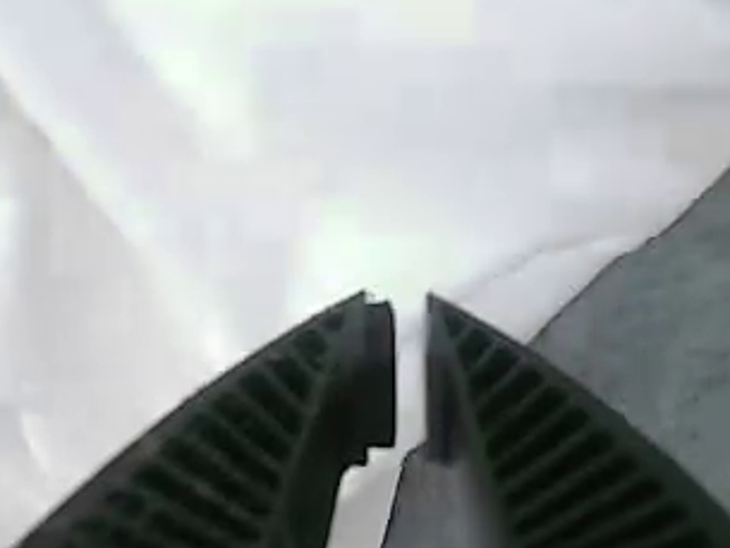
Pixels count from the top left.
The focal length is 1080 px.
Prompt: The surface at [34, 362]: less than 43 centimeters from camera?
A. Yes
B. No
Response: A.

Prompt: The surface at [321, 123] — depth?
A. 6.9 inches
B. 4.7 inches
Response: A.

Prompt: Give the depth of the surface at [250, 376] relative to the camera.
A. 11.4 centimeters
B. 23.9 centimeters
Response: A.

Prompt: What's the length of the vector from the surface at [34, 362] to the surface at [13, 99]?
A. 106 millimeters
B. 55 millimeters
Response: B.

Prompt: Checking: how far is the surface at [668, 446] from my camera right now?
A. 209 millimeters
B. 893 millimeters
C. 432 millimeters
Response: A.

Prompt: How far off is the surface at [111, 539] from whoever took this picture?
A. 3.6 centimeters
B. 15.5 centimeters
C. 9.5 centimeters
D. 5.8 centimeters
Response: C.

